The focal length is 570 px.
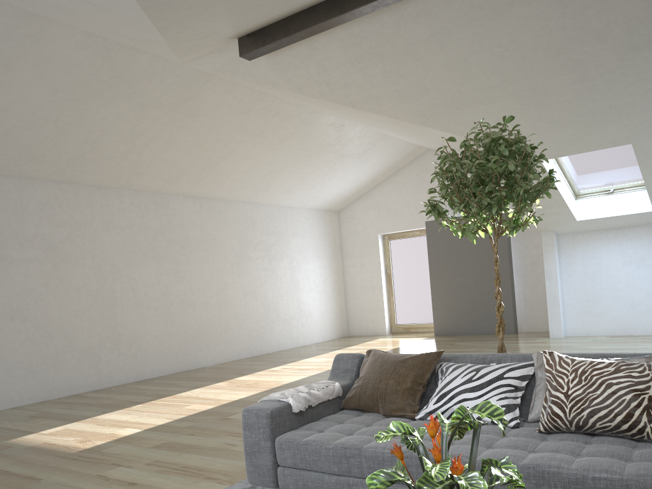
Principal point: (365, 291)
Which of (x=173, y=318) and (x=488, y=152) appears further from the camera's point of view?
(x=173, y=318)

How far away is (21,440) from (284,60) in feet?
14.5

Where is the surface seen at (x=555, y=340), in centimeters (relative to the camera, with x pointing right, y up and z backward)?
(296, -76, -879)

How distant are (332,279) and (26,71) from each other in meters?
7.45

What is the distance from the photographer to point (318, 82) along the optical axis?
245 inches

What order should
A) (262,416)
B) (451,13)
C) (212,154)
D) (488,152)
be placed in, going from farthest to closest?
1. (212,154)
2. (451,13)
3. (488,152)
4. (262,416)

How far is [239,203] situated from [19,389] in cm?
466

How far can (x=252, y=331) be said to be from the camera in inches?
397

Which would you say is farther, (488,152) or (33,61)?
(33,61)

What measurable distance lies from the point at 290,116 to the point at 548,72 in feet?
12.5

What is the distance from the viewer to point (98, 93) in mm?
6108

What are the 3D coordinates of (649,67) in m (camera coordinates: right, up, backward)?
(2.72, 2.13, -5.39)

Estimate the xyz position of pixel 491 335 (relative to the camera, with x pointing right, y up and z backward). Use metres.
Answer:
(2.30, -0.80, -10.29)

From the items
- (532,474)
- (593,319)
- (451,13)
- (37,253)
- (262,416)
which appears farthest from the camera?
(593,319)

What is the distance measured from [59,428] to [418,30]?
5032 millimetres

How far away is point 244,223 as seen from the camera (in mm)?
10091

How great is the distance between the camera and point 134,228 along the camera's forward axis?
27.0ft

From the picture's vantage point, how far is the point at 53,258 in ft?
23.7

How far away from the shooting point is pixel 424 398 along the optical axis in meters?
3.08

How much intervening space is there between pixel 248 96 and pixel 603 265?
5.82 meters

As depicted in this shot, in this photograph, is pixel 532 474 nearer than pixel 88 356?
Yes

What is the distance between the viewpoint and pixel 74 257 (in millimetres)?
7450

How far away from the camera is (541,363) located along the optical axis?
2.73 meters
